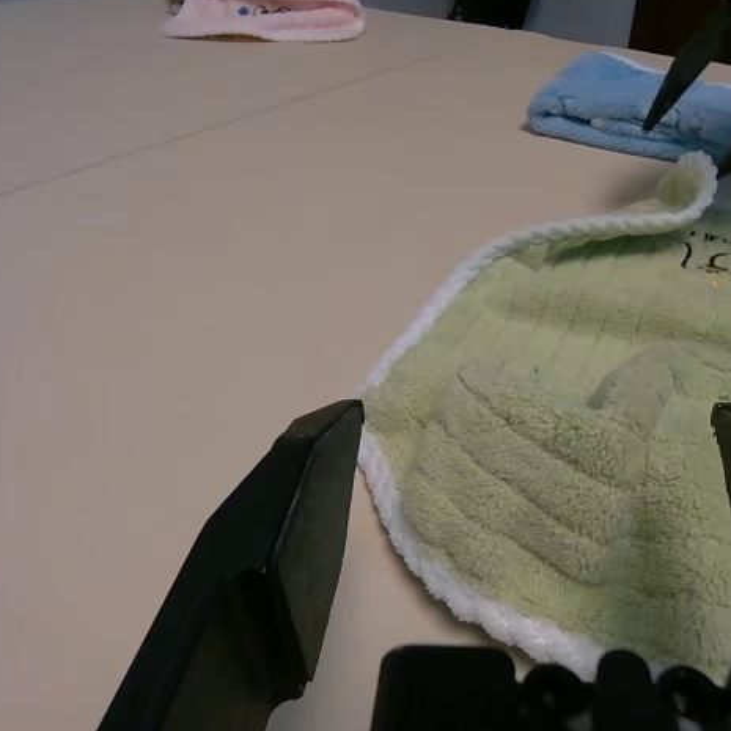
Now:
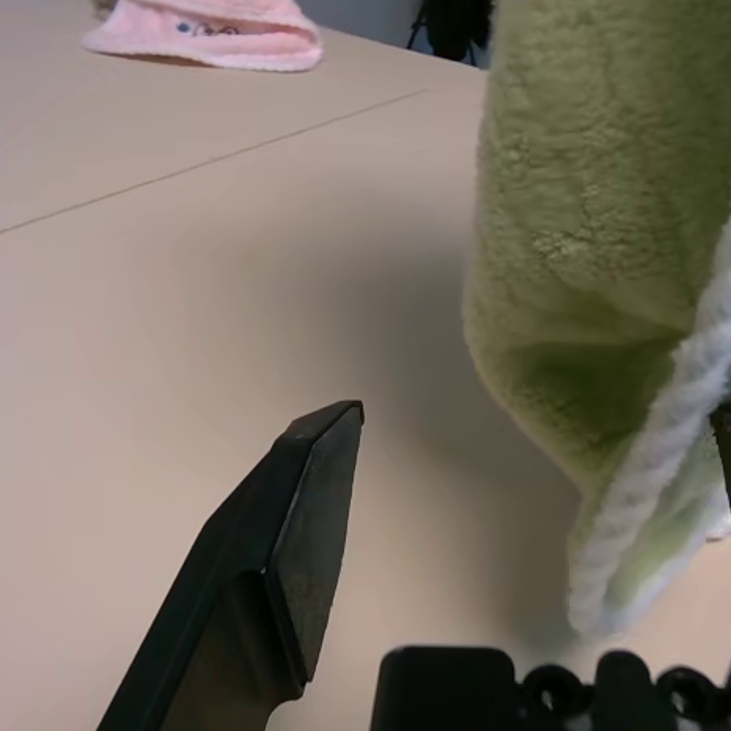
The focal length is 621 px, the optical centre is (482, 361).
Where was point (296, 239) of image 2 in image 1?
[358, 173]
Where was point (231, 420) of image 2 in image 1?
[314, 303]
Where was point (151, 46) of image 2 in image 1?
[217, 27]
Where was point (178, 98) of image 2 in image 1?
[243, 69]
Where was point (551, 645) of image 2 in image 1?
hidden
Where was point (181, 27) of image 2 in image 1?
[242, 11]
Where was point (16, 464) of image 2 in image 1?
[145, 335]
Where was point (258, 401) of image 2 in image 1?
[335, 290]
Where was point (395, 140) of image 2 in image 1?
[442, 92]
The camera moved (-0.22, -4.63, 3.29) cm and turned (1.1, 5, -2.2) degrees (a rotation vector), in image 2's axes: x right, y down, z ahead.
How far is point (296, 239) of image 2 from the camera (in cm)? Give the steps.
Match in image 1: (358, 173)
Lens distortion: small
Without the rotation = (358, 173) rotated by (-1.1, -5, 2.2) degrees = (309, 176)
Shift in y = 176 - 239 = -63 px
Pixels from centre = 176 - 361 = -185 px
Depth = (focal length · move down - pixels from centre · move ahead) / shift = (621 · (-4.63) - (-185) · 3.29) / (-63) = (-2875.23 - (-608.65)) / (-63) = -2266.58 / (-63) = 36.0 cm
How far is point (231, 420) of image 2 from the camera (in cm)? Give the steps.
Match in image 1: (314, 303)
Lens distortion: small
Without the rotation = (314, 303) rotated by (-1.1, -5, 2.2) degrees = (257, 306)
Shift in y = 306 - 420 = -114 px
Pixels from centre = 306 - 361 = -55 px
Depth = (focal length · move down - pixels from centre · move ahead) / shift = (621 · (-4.63) - (-55) · 3.29) / (-114) = (-2875.23 - (-180.95)) / (-114) = -2694.28 / (-114) = 23.6 cm
